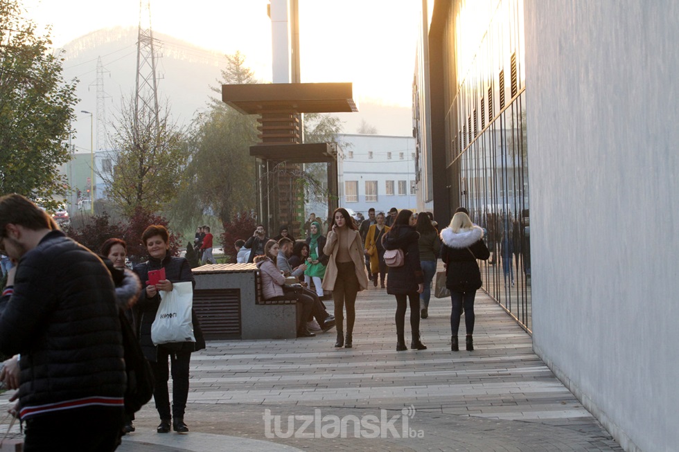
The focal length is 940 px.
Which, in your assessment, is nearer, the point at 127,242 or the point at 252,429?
the point at 252,429

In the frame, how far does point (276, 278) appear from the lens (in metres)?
14.0

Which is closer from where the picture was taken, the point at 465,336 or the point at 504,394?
the point at 504,394

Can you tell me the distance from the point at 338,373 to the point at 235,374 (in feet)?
4.15

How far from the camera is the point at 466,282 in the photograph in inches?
469

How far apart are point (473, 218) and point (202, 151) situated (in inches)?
1281

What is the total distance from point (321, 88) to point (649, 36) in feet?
67.0

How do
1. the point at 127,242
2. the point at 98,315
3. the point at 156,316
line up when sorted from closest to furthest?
the point at 98,315 < the point at 156,316 < the point at 127,242

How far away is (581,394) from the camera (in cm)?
847

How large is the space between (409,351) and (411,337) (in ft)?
4.56

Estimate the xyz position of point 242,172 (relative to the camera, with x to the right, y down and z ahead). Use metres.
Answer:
(-5.62, -3.15, 54.44)

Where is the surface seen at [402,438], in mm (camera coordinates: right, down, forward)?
(495, 1662, 7309)

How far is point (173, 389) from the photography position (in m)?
7.61

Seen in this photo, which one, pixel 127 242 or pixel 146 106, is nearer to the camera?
pixel 127 242

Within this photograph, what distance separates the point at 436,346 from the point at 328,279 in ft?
5.64

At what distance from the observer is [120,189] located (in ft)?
126

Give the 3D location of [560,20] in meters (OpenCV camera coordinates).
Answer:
(2.18, -2.02, 9.20)

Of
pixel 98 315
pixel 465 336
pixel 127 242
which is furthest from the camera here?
pixel 127 242

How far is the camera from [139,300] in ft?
25.2

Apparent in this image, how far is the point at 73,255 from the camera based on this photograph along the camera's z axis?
13.0ft

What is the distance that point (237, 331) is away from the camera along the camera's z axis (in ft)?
46.8

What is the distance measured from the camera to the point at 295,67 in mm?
32125

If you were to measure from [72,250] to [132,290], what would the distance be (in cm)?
58
